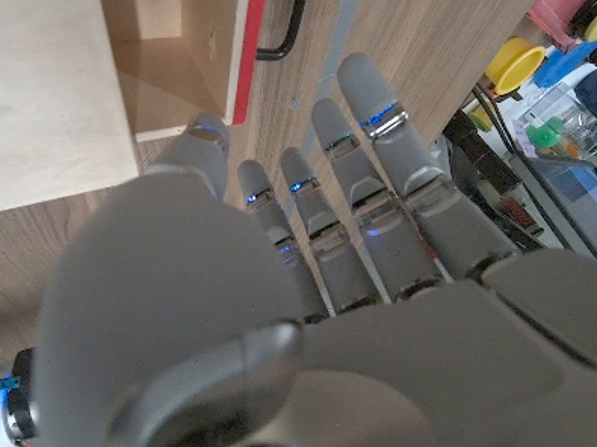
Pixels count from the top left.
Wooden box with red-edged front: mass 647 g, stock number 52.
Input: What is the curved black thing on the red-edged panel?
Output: It is a handle.
Input: Is pixel <50, 46> located more distant from the camera compared to the drawer near <189, 77>?
Output: nope
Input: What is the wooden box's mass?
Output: 647 g
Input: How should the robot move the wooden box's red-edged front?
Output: Hold it by the black handle and move it gently in a straight line.
Input: depth of pixel <535, 194>
I need it in centimetres.
Output: It's about 65.3 centimetres away.
Input: Please verify whether the lens is less than 120 centimetres from pixel <331, 198>.
Output: yep
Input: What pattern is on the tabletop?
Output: Wood grain
